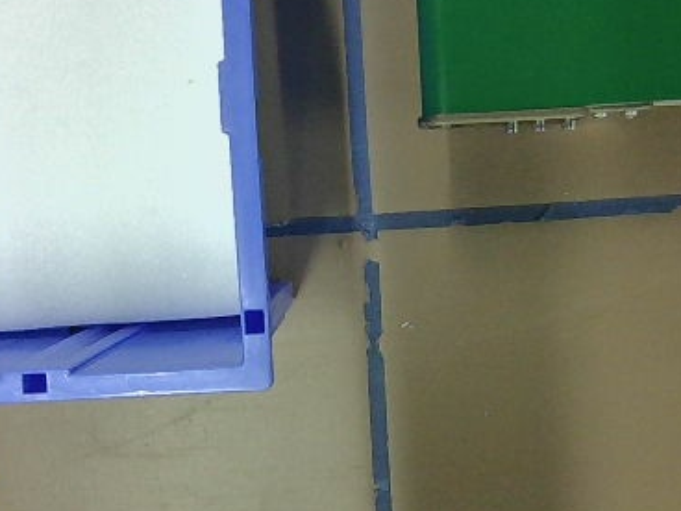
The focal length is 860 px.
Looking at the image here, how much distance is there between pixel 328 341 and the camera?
0.497 meters

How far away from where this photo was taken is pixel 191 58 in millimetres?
455

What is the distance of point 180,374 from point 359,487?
0.607 feet

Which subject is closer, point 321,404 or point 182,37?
point 182,37

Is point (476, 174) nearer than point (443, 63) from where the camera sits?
No

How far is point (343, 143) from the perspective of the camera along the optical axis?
0.490 m

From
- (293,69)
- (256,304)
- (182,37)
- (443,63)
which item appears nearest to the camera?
(256,304)

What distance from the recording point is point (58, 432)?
1.654ft

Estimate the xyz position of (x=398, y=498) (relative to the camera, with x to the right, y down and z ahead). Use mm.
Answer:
(34, 143, 501)

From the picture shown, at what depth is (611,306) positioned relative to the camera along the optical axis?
1.612ft

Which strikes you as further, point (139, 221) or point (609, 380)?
point (609, 380)

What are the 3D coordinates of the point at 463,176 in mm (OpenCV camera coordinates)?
(70, -45, 489)

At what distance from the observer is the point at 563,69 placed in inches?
16.33

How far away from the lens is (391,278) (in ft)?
1.620

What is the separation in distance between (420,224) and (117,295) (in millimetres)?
173

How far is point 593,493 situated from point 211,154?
0.959ft

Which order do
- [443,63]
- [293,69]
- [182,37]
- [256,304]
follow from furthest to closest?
[293,69]
[182,37]
[443,63]
[256,304]

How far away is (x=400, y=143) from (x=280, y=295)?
0.371ft

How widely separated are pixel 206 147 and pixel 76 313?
0.374 feet

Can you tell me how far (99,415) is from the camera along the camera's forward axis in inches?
19.80

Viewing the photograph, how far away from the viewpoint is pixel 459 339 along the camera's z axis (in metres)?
0.495

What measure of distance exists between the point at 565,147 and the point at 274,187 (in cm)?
16.7

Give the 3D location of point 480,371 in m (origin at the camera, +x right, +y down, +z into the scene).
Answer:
(0.081, 0.067, 0.495)
